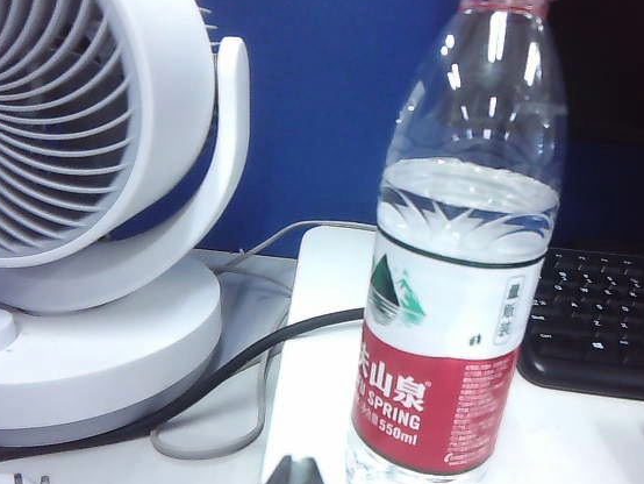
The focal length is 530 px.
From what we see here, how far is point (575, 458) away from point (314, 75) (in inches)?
14.21

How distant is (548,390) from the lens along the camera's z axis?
0.312m

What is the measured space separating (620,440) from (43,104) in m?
0.341

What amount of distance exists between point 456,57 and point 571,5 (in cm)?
22.7

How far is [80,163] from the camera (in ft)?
0.886

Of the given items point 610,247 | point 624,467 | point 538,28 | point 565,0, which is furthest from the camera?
point 610,247

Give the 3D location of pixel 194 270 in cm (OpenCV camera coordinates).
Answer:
(-9.7, 2.2, 40.7)

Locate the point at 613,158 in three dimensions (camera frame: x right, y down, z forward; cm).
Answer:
(27.8, -8.0, 49.5)

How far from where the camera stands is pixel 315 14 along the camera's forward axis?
0.452 m

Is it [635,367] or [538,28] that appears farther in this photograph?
[635,367]

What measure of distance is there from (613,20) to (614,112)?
0.061 meters

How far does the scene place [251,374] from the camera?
36.9 centimetres

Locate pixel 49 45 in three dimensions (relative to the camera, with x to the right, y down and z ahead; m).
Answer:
(-0.126, -0.091, 0.253)

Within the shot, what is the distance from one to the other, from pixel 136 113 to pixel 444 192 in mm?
160

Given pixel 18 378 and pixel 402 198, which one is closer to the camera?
pixel 402 198

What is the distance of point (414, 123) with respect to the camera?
174 millimetres

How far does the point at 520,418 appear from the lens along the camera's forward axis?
288 mm

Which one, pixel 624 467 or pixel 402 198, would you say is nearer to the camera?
pixel 402 198

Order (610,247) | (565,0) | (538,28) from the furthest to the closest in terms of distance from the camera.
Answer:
(610,247) > (565,0) > (538,28)

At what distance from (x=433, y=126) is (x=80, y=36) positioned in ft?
0.581

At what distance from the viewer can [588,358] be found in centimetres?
31.3

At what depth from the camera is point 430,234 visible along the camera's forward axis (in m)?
0.171

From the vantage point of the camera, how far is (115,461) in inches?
11.74
